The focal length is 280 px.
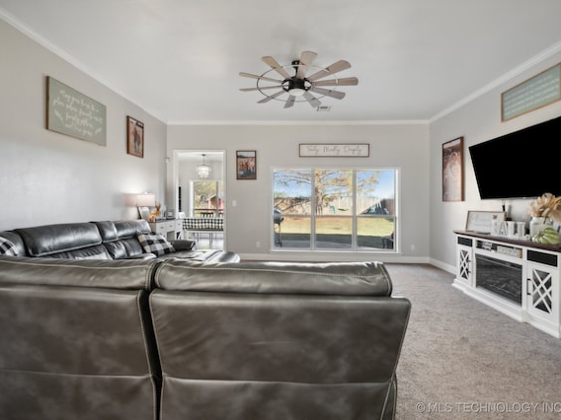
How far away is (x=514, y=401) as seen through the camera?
5.61ft

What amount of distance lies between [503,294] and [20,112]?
17.7 feet

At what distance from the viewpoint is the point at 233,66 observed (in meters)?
3.39

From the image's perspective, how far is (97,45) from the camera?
298 centimetres

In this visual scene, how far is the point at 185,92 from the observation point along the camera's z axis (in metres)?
4.20

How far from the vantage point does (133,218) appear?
14.9 feet

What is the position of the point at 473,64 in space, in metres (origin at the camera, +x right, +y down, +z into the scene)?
(2.31, -1.74, 3.34)

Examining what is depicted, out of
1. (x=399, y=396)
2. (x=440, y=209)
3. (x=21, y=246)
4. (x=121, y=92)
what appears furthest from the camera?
(x=440, y=209)

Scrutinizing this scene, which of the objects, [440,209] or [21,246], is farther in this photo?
[440,209]

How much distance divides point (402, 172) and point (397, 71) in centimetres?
252

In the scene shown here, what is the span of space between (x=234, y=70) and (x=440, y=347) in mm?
3676

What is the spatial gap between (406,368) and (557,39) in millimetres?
3534

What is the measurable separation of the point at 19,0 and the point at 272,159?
4.02 m

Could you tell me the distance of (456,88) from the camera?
402 cm

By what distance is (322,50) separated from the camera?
119 inches

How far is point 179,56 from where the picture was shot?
317 cm

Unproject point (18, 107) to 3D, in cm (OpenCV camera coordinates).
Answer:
(-253, -98, 266)

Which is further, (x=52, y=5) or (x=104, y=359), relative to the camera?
(x=52, y=5)

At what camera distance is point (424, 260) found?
5.57 m

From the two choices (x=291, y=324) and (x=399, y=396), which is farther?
(x=399, y=396)

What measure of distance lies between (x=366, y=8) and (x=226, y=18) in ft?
4.01

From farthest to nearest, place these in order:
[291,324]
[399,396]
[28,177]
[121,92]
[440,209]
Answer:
[440,209] > [121,92] > [28,177] > [399,396] > [291,324]

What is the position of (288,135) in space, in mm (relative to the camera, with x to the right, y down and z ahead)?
(169, -1526, 5697)
